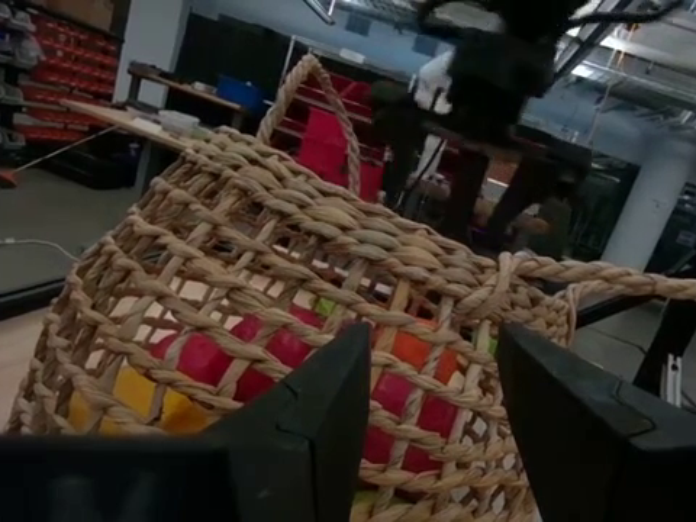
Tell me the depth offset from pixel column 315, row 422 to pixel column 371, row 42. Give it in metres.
4.25
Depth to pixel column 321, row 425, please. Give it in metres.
0.06
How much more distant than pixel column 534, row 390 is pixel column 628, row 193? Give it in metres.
3.91
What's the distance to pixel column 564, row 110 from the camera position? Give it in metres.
4.01
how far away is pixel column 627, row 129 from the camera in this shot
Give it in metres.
3.94
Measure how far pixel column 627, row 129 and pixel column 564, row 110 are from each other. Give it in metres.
0.58
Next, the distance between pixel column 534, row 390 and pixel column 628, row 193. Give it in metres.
4.69
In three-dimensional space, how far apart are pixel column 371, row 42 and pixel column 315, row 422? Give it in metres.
4.71
